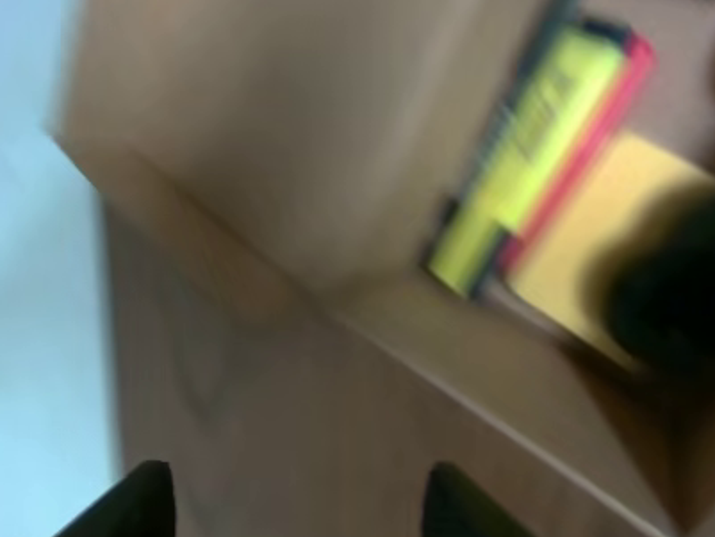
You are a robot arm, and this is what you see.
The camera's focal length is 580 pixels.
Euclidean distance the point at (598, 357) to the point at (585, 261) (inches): 1.7
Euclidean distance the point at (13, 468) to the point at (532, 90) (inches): 15.6
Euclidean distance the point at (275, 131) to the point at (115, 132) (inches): 3.3
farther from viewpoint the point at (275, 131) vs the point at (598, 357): point at (598, 357)
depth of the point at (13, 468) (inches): 14.8
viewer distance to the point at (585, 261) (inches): 10.0
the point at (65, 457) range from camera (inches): 16.2
